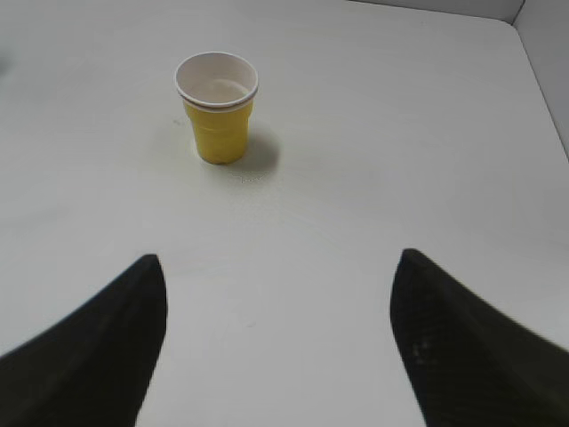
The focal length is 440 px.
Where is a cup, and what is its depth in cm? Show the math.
Location: (216, 82)
Edge pixels: (207, 53), (242, 155)
Apparent span = sqrt((242 - 207)^2 + (155 - 53)^2) = 108 px
Actual span ≈ 9.4 cm
Distance from the camera = focal length * actual span / apparent span = 440 * 9.4 / 108 = 38.3 cm
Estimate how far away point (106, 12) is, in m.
0.54
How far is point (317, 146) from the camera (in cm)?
43.1
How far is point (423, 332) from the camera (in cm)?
10.2
